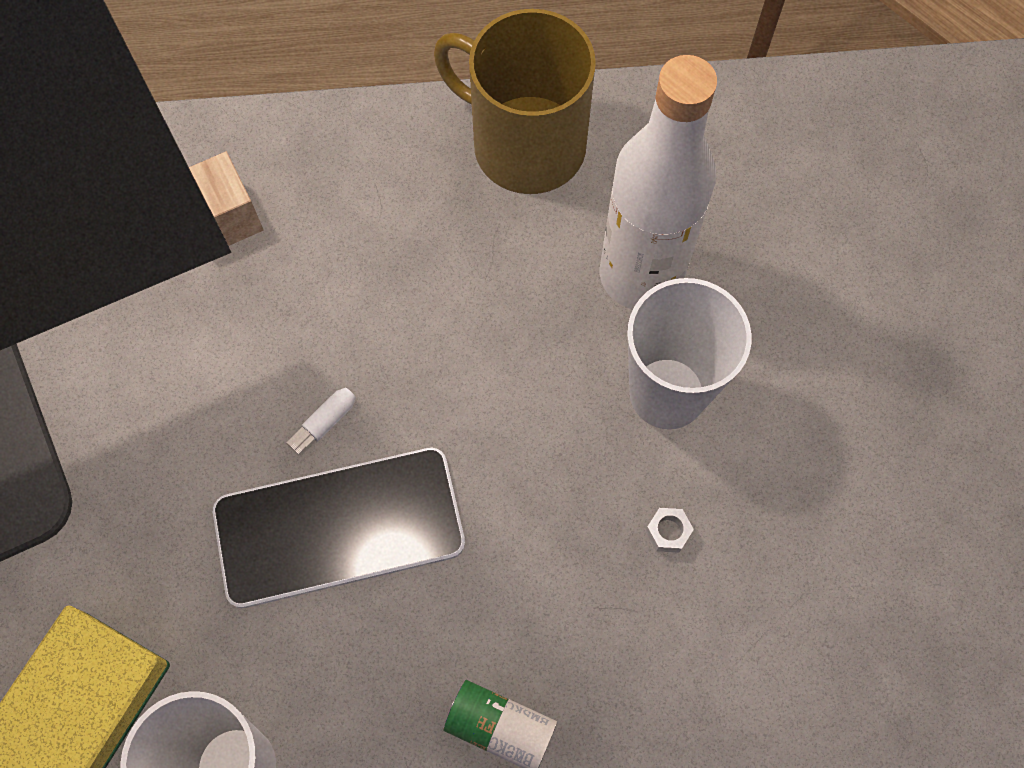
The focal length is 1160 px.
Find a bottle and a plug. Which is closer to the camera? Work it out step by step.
Bottle: at (661, 186), depth ≈ 66.3 cm
Plug: at (322, 421), depth ≈ 76.7 cm
Comparison: 66.3 < 76.7
Answer: bottle
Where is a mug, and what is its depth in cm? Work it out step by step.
Position in the image: (526, 79)
Edge pixels: (500, 16), (559, 186)
Span in the image = √((559 − 500)² + (186 − 16)²) = 180 px
Real span ≈ 12.6 cm
Depth = focal length × real span / span in the image = 1160 × 12.6 / 180 = 81.2 cm
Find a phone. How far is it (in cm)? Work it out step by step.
Position in the image: (337, 527)
Edge pixels: (219, 555), (455, 500)
Span in the image = √((455 − 219)² + (555 − 500)²) = 242 px
Real span ≈ 15.5 cm
Depth = focal length × real span / span in the image = 1160 × 15.5 / 242 = 74.3 cm
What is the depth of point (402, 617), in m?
0.74
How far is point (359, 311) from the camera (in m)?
0.81
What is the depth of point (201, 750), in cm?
70.2
